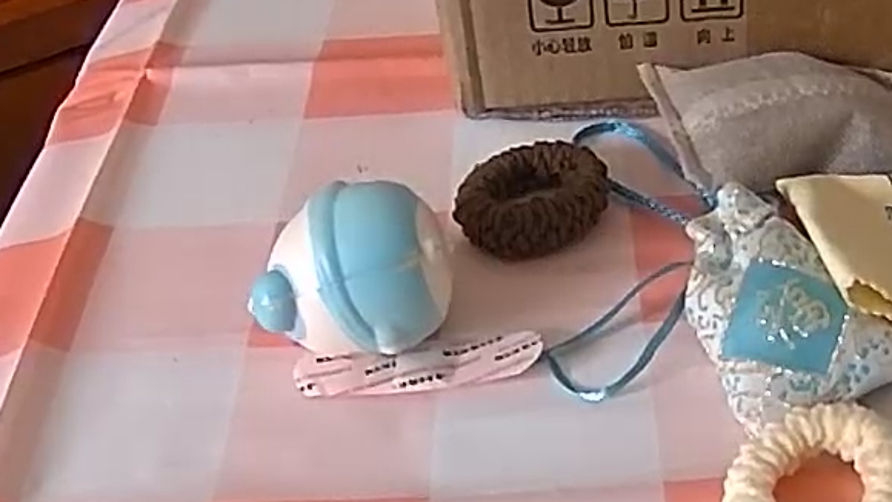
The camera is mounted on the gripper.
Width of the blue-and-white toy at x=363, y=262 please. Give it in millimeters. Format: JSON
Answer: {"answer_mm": 48}
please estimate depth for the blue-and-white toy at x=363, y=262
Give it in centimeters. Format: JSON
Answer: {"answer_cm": 28.0}
